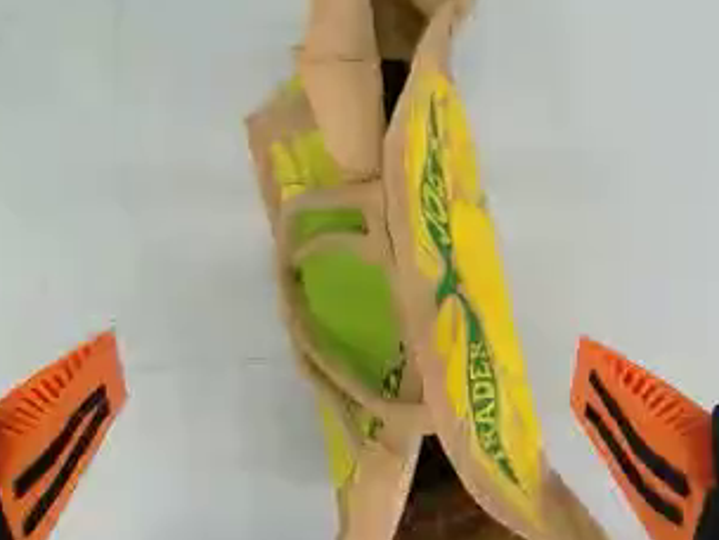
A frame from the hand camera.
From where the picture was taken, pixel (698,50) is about 61 cm away.
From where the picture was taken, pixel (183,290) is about 63 cm away.
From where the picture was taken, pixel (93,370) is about 16 cm away.
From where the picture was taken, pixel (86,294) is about 63 cm away.
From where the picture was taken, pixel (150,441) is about 66 cm away.
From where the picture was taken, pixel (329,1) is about 32 cm away.
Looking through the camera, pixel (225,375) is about 65 cm away.
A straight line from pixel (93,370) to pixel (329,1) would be 25 cm long.
